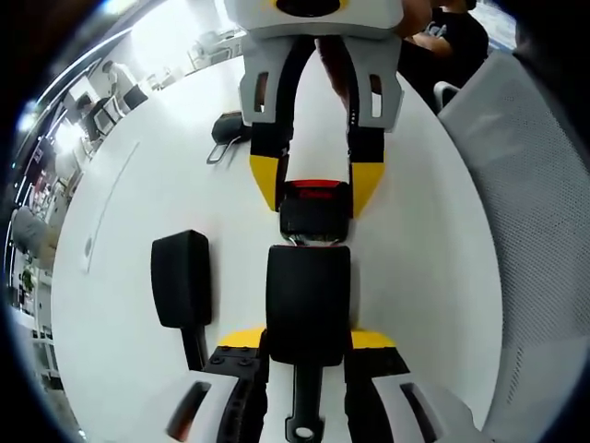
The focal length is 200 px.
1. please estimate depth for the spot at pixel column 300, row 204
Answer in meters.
0.134 meters
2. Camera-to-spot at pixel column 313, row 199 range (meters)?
0.133 meters
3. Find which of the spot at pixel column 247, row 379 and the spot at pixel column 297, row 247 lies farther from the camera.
the spot at pixel column 297, row 247
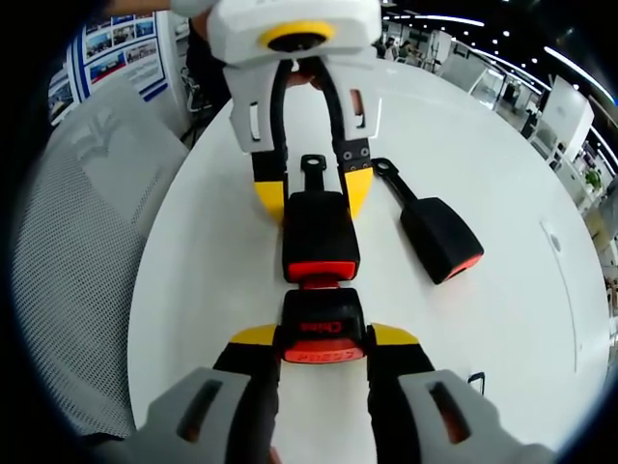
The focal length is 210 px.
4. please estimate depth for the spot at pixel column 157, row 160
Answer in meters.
0.207 meters
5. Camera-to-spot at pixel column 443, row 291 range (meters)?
0.141 meters
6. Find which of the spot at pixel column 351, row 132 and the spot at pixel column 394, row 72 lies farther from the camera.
the spot at pixel column 394, row 72
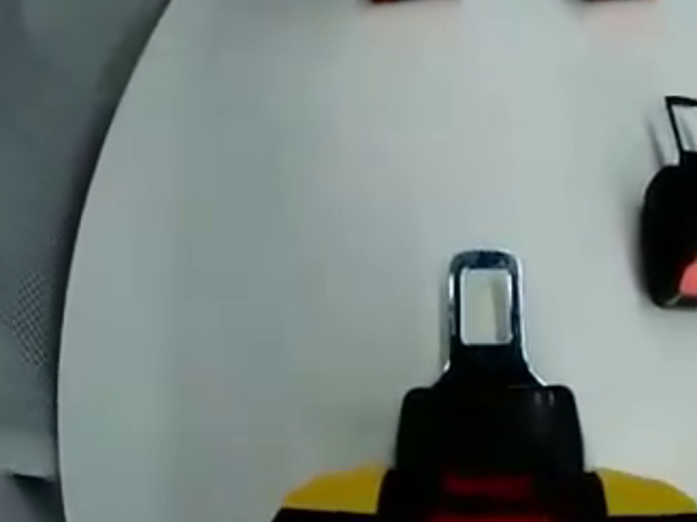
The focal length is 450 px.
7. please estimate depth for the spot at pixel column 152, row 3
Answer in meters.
0.308 meters
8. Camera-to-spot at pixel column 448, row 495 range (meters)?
0.097 meters
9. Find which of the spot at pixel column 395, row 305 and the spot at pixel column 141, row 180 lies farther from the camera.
the spot at pixel column 141, row 180
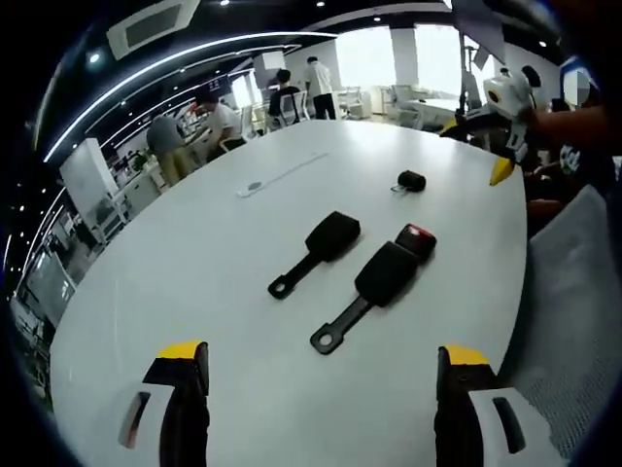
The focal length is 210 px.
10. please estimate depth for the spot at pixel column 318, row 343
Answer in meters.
0.206 meters
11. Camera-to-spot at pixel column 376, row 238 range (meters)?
0.302 meters
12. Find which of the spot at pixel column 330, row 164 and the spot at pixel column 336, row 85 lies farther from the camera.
the spot at pixel column 336, row 85
